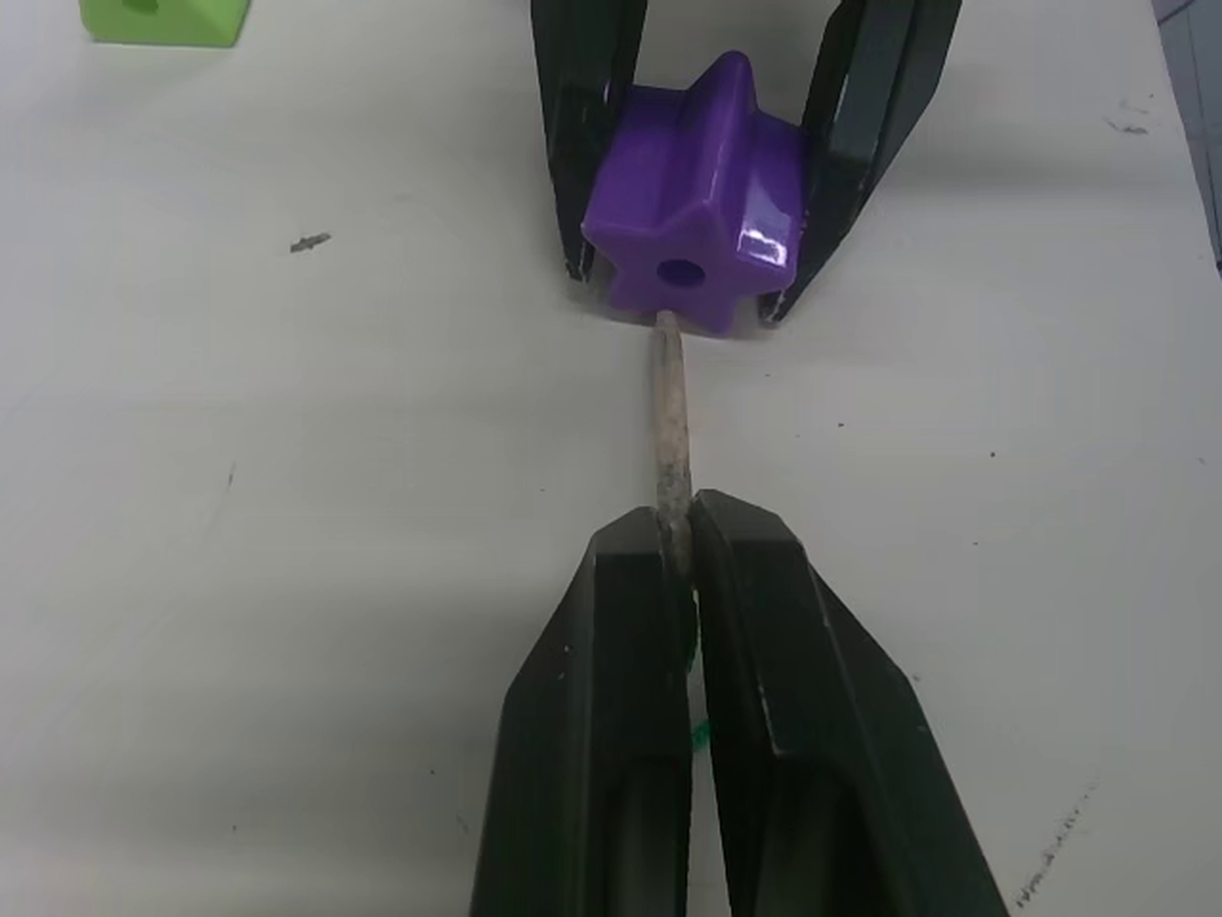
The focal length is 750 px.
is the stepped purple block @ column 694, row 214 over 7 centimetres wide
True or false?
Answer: false
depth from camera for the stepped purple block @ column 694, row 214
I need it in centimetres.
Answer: about 10.6 centimetres
